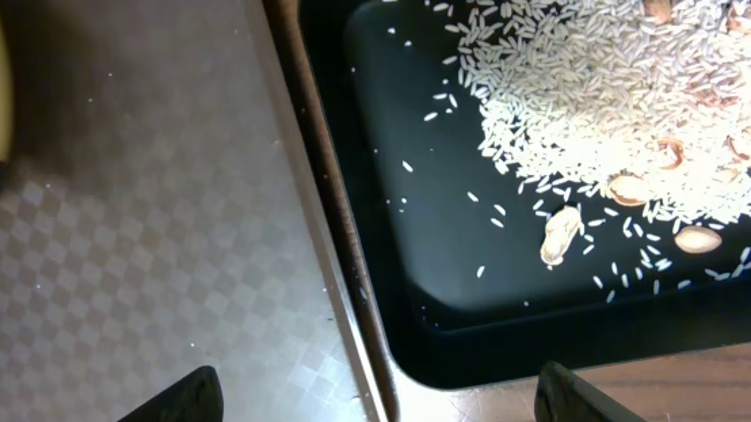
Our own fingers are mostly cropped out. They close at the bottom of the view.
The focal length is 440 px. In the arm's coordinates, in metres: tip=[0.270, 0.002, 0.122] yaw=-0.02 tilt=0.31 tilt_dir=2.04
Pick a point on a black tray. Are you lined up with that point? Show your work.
Black tray: at (472, 338)
Going straight down, the gripper lands at: (409, 271)
Gap right in the picture: about 0.033 m
Gap up in the picture: about -0.032 m
Picture right, in the arm's axes = (cos(yaw), sin(yaw)) = (cos(-0.02), sin(-0.02)) = (1.000, -0.020)
Picture up, in the arm's axes = (-sin(yaw), cos(yaw)) = (0.020, 1.000)
Move = gap right * picture right + gap up * picture up = 0.033 * (1.000, -0.020) + (-0.032) * (0.020, 1.000) = (0.032, -0.033) m
Target = tip + move = (0.270, 0.002) + (0.032, -0.033) = (0.302, -0.031) m
Length of the move = sqrt(0.032^2 + (-0.033)^2) = 0.046 m
Lined up (within 0.02 m)? 0.046 >= 0.02, so no
